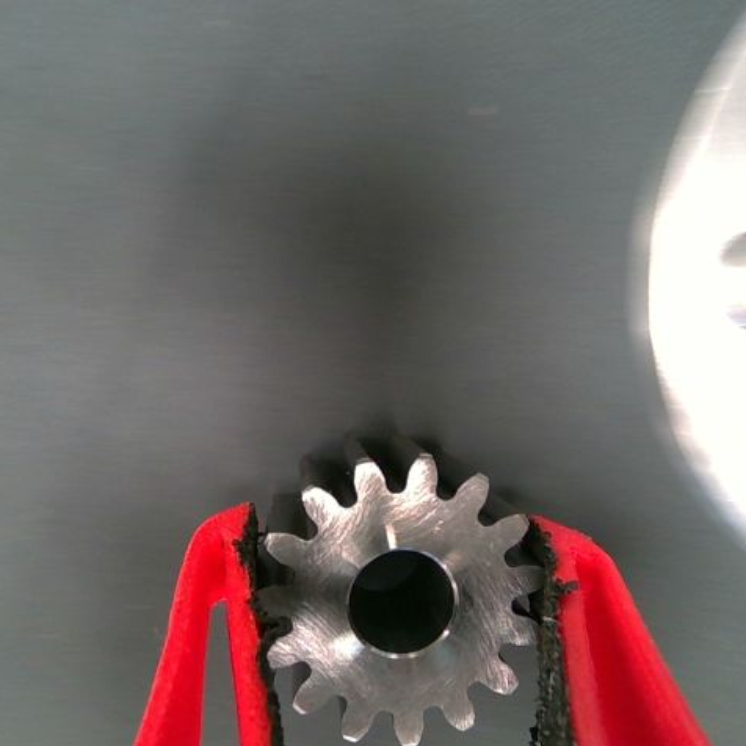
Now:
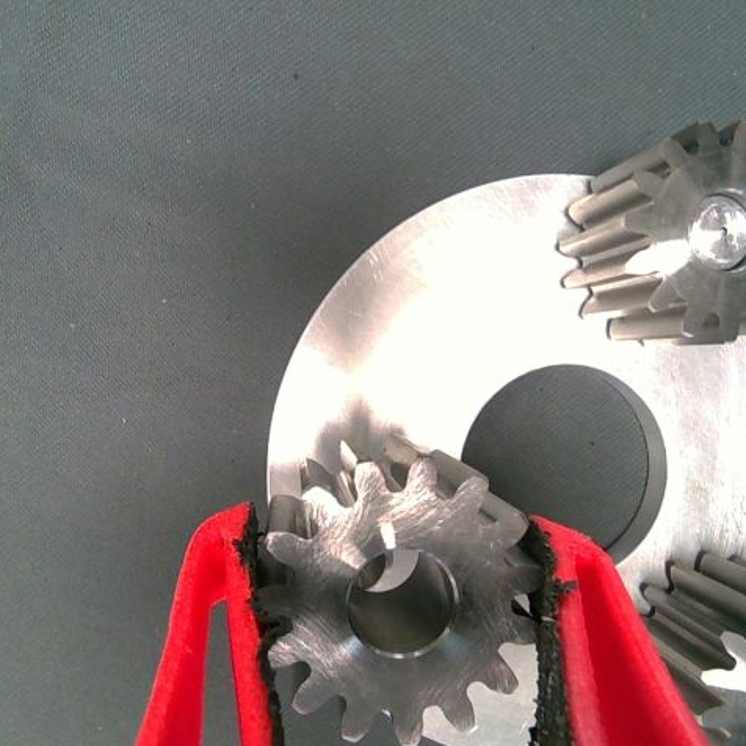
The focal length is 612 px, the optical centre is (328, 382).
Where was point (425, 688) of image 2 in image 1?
moved
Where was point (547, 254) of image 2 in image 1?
out of view
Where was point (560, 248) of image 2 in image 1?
out of view
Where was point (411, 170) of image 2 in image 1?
out of view
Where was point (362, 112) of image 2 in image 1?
out of view
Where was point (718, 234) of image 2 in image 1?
out of view
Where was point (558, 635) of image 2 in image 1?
on the gripper
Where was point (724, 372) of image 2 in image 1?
out of view
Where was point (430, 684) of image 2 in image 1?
moved
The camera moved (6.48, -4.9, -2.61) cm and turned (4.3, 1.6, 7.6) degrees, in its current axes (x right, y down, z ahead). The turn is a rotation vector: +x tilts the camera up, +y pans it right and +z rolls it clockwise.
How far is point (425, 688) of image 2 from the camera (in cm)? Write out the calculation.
Match in image 1: it moved, so can't triangulate
Depth by eye: about 8.6 cm
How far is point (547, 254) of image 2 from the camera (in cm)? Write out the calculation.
Match in image 1: out of view, so can't triangulate
Depth by eye: about 13.6 cm
